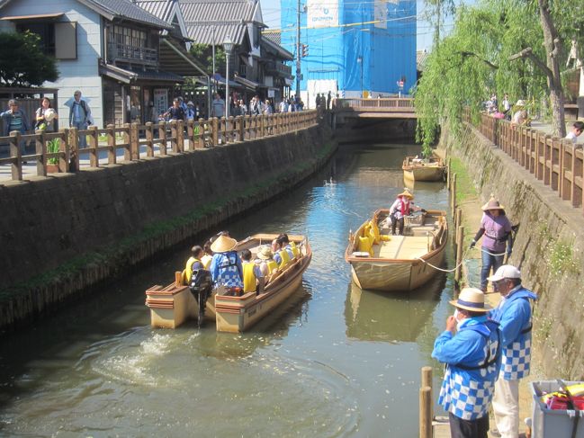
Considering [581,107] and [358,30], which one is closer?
[581,107]

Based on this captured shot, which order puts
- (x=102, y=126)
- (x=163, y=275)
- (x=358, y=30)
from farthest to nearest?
1. (x=358, y=30)
2. (x=102, y=126)
3. (x=163, y=275)

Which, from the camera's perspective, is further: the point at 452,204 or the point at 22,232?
the point at 452,204

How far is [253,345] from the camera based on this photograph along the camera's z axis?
13.4 meters

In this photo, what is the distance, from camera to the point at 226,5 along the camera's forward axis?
56065 mm

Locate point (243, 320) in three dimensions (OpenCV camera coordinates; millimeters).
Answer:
(-868, 1816, 13766)

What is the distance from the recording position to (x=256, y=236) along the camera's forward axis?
18782 millimetres

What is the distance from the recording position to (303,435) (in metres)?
9.89

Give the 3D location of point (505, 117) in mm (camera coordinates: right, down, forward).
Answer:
(9596, -4575, 34682)

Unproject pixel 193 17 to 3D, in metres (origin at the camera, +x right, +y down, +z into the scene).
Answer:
(-6.94, -14.26, 54.54)

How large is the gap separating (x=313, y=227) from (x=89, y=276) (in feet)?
32.3

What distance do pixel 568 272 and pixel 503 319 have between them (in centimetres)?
343

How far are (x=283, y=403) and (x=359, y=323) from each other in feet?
14.2

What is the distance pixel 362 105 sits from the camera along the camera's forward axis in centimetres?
5715

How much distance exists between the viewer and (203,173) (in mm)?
24439

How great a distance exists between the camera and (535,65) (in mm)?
25011

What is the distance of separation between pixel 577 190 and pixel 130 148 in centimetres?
1195

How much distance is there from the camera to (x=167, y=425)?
10056 mm

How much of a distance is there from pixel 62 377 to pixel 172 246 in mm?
8652

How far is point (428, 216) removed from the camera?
856 inches

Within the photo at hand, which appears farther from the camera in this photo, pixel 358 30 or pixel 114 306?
pixel 358 30

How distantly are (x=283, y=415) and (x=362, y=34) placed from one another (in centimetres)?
6058

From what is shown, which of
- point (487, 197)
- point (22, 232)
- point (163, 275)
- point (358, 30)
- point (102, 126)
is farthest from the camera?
point (358, 30)
